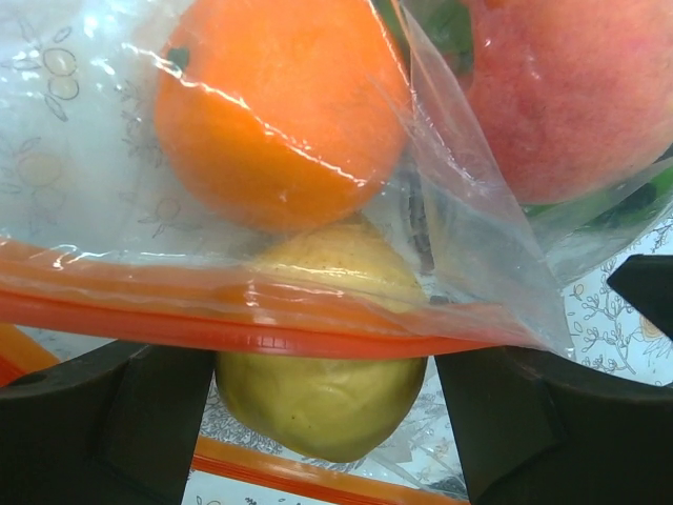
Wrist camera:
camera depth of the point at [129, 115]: 0.146 meters.
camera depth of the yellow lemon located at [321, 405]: 0.106 meters.
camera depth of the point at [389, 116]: 0.120 meters.
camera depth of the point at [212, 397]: 0.179 meters.
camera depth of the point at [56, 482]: 0.064 meters.
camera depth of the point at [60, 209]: 0.144 meters.
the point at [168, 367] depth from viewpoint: 0.102 meters.
